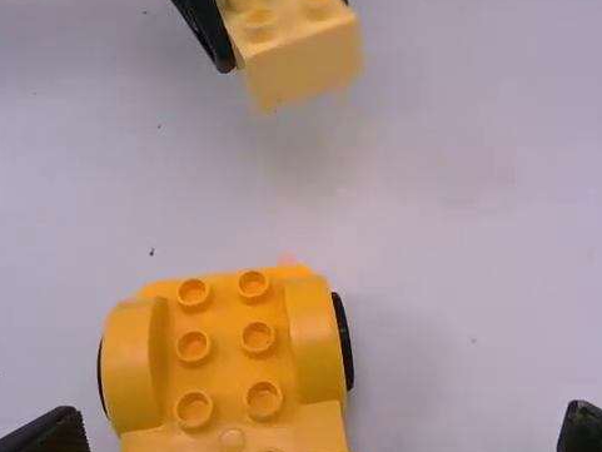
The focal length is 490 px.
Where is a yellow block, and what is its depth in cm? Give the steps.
Position in the image: (295, 36)
Opposite edges: (235, 52), (351, 11)
Size in pixels = √((351 - 235)² + (52 - 11)²) = 123 px
Physical size ≈ 3.3 cm
Distance = focal length · physical size / size in pixels = 490 · 3.3 / 123 = 13.1 cm
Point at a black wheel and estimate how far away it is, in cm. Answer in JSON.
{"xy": [334, 296], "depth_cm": 12.9}
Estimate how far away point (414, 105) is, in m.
0.215
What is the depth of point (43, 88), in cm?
23.1
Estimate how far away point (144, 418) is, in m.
0.112
